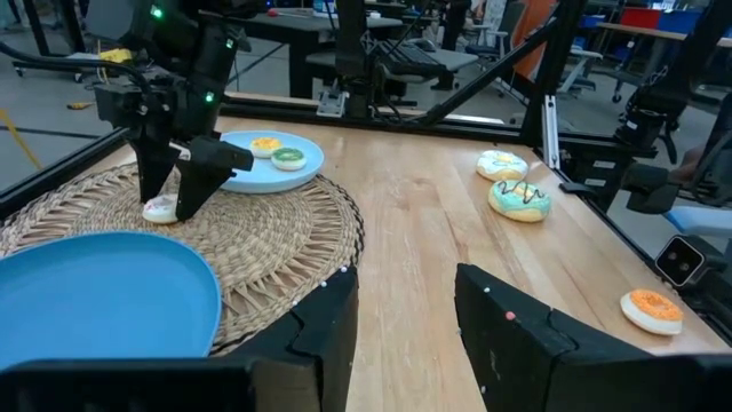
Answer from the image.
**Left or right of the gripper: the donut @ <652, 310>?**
Easy: right.

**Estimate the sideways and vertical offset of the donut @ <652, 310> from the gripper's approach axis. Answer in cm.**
To center the donut @ <652, 310> on the tool axis, the gripper moves 25.1 cm to the right and 14.8 cm down.

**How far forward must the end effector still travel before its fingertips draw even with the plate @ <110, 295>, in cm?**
Still 15.2 cm.

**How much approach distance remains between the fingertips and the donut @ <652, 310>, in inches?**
7.5 in more.

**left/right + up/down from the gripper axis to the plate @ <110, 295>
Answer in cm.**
It's 21.5 cm to the left and 10.7 cm down in the gripper's frame.

